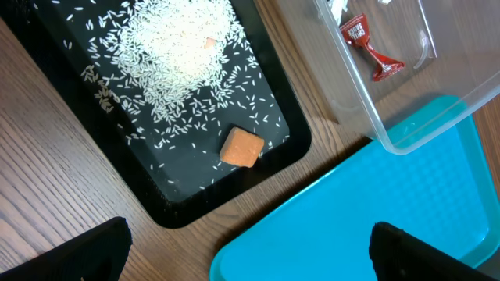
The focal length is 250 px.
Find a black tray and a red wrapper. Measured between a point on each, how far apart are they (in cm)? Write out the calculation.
Black tray: at (176, 191), depth ≈ 29.1 cm
Red wrapper: at (355, 30), depth ≈ 27.6 cm
Gap across the image ≈ 26.9 cm
Depth gap = 29.1 − 27.6 = 1.5 cm
Total distance = √(gap across the image² + depth gap²) = √(26.9² + 1.5²) = 26.9 cm
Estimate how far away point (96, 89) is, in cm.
25.0
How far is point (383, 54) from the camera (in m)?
0.312
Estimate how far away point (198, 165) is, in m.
0.290
